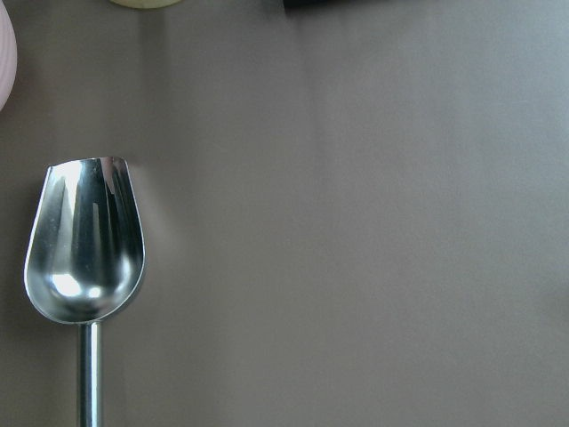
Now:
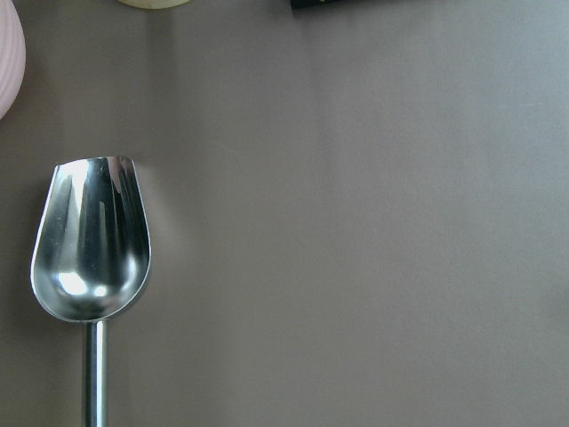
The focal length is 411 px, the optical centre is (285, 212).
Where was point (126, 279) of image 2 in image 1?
[121, 280]
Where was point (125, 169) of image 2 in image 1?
[118, 170]
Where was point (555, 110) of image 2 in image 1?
[548, 107]
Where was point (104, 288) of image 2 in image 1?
[98, 289]
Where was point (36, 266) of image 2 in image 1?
[30, 268]
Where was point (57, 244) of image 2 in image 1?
[50, 245]
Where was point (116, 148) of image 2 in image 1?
[109, 148]
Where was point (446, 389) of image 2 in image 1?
[442, 387]
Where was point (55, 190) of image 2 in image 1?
[48, 192]
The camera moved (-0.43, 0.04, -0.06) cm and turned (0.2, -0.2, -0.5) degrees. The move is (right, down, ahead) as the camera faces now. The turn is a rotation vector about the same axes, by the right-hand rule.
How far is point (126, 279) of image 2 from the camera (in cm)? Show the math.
Match in image 1: (121, 280)
Lens distortion: small
Corrected for the turn = (121, 280) rotated by (-0.2, 0.2, 0.5) degrees = (122, 280)
Shift in x = 122 - 126 = -4 px, too small to triangulate
Estimated depth ≈ 35.6 cm
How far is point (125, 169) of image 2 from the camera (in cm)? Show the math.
Match in image 1: (118, 170)
Lens distortion: small
Corrected for the turn = (118, 170) rotated by (-0.2, 0.2, 0.5) degrees = (120, 170)
Shift in x = 120 - 125 = -5 px, too small to triangulate
Estimated depth ≈ 37.5 cm
